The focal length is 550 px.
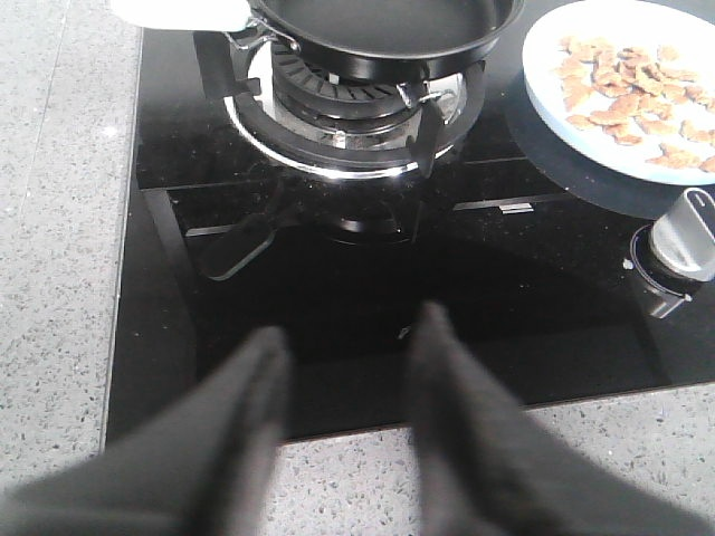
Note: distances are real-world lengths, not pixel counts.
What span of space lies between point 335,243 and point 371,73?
0.317ft

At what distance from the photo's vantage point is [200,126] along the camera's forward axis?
0.367 metres

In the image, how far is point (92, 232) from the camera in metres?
0.316

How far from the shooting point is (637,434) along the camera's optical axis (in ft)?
0.874

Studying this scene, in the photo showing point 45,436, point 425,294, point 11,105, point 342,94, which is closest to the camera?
point 45,436

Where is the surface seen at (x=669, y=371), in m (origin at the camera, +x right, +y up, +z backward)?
(0.160, -0.066, -0.284)

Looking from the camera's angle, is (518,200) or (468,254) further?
(518,200)

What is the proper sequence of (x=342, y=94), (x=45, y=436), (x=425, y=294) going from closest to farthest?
(x=45, y=436)
(x=425, y=294)
(x=342, y=94)

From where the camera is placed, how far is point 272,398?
0.337ft

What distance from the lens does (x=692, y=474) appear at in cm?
25.8

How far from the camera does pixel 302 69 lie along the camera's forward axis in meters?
0.348

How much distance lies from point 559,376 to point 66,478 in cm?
25.8

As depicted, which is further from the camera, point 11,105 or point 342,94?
point 11,105

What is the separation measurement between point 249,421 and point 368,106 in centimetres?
27.6

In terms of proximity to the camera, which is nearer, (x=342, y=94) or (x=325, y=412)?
(x=325, y=412)

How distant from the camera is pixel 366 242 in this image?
319mm

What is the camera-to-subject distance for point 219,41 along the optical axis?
32.2cm

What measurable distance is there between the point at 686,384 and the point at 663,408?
0.065 ft

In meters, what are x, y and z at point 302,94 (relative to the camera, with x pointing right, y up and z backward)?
(-0.035, 0.093, -0.343)

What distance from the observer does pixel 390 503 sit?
244 millimetres

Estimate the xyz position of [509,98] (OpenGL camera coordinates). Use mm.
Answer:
(111, 106, -402)

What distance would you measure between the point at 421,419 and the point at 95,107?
13.86 inches

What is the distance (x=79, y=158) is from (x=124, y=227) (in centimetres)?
6.8
